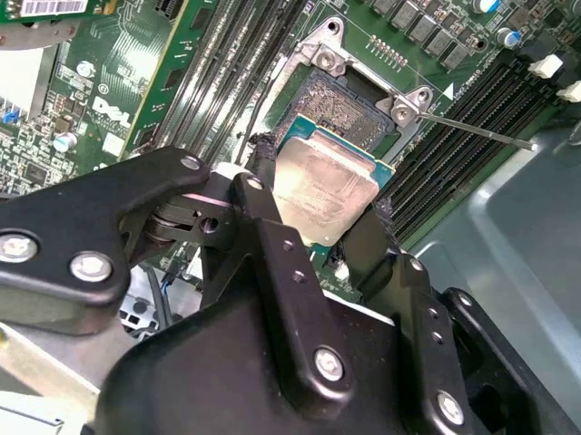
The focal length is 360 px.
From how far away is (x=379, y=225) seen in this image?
0.139m

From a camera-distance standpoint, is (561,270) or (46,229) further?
(561,270)

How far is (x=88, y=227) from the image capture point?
67 mm

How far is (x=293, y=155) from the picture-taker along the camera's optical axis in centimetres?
13.9

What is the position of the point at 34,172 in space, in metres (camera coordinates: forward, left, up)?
(0.214, 0.152, 0.026)

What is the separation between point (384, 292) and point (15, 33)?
14.9 cm

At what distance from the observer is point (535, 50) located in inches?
5.91

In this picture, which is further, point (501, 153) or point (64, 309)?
point (501, 153)

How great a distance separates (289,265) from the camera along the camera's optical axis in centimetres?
7.9

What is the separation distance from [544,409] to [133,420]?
0.089 metres

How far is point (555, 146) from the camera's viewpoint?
0.591 ft

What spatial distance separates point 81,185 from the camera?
75 mm

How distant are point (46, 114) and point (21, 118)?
0.015m

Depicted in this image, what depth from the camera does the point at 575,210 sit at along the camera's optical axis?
0.155m

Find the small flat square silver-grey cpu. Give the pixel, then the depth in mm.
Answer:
(325, 187), 143 mm

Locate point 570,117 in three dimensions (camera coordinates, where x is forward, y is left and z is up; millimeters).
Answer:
(176, -139, 49)

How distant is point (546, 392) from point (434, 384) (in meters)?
0.042

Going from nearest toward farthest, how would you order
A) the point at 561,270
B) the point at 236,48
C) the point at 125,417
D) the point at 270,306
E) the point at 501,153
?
the point at 125,417 < the point at 270,306 < the point at 561,270 < the point at 236,48 < the point at 501,153
